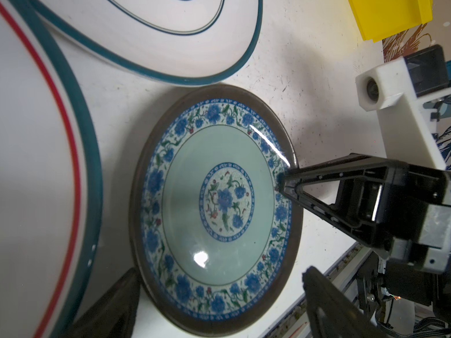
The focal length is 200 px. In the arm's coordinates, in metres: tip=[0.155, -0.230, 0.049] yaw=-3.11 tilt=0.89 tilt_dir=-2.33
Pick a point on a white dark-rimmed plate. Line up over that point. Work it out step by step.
White dark-rimmed plate: pixel (23, 179)
Going straight down, the gripper lands at: (187, 258)
Error right in the picture ≈ -0.074 m
Error up in the picture ≈ 0.043 m
Picture right, in the arm's axes = (cos(yaw), sin(yaw)) = (cos(-3.11), sin(-3.11)) = (-1.000, -0.032)
Picture up, in the arm's axes = (-sin(yaw), cos(yaw)) = (0.032, -1.000)
Move = error right · picture right + error up · picture up = -0.074 · (-1.000, -0.032) + 0.043 · (0.032, -1.000) = (0.075, -0.041) m
New position = tip + move = (0.155, -0.230) + (0.075, -0.041) = (0.230, -0.271) m
Length of the move = √(0.075² + (-0.041)²) = 0.085 m
Already lined up (within 0.02 m)? 0.085 ≥ 0.02, so no
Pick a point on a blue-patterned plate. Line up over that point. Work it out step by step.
Blue-patterned plate: pixel (215, 228)
Going straight down, the gripper lands at: (187, 258)
Error right in the picture ≈ 0.022 m
Error up in the picture ≈ 0.013 m
Picture right, in the arm's axes = (cos(yaw), sin(yaw)) = (cos(-3.11), sin(-3.11)) = (-1.000, -0.032)
Picture up, in the arm's axes = (-sin(yaw), cos(yaw)) = (0.032, -1.000)
Move = error right · picture right + error up · picture up = 0.022 · (-1.000, -0.032) + 0.013 · (0.032, -1.000) = (-0.022, -0.014) m
New position = tip + move = (0.155, -0.230) + (-0.022, -0.014) = (0.133, -0.244) m
Length of the move = √((-0.022)² + (-0.014)²) = 0.026 m
Already lined up (within 0.02 m)? 0.026 ≥ 0.02, so no
